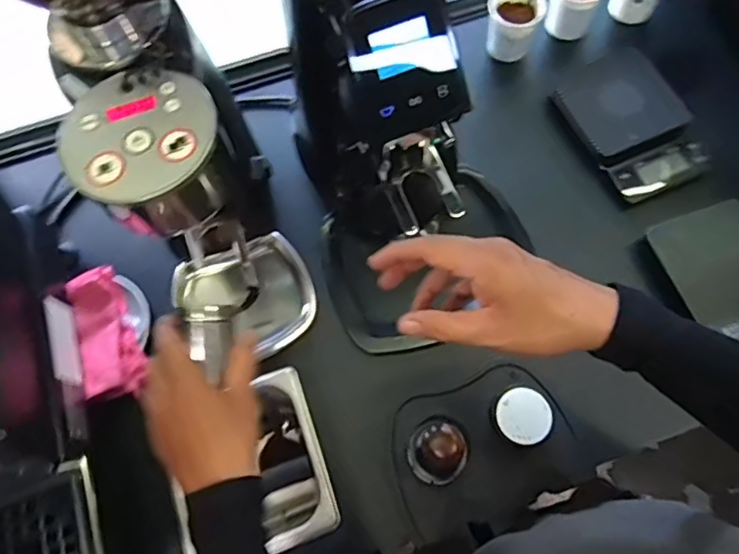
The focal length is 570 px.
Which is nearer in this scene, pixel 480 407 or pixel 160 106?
pixel 160 106

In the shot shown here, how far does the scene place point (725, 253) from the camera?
65.4cm

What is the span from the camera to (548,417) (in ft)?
1.955

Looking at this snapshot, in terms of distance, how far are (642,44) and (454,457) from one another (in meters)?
0.665

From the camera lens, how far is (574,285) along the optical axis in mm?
384

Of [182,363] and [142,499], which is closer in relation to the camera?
[182,363]

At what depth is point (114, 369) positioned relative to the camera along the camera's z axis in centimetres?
63.8

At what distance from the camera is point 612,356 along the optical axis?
38.0 centimetres

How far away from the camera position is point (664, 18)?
787 mm

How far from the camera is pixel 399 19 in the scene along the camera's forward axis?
1.459ft

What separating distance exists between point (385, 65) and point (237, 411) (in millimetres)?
305

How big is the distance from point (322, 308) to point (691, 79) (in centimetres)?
62.8

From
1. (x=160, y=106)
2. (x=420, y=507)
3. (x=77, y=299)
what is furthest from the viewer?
(x=77, y=299)

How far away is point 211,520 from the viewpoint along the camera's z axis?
1.360 feet

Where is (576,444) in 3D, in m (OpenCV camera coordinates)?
(0.223, 0.180, 0.630)

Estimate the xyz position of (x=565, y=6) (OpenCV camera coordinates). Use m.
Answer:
(0.253, -0.352, 0.728)

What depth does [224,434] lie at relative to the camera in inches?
18.06

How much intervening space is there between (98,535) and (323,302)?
32.0 cm

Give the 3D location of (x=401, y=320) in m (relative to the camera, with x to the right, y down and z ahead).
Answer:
(0.022, 0.030, 0.410)

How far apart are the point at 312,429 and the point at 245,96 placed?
441 mm

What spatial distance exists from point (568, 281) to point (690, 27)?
61.8cm

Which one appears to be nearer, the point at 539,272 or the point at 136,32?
the point at 539,272

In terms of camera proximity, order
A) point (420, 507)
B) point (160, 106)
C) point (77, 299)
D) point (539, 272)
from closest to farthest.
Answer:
point (539, 272)
point (160, 106)
point (420, 507)
point (77, 299)
